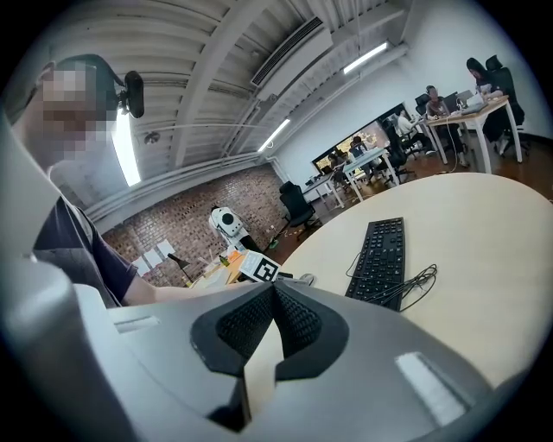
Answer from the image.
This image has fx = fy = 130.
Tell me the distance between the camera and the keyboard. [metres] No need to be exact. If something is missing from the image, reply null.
0.3 meters

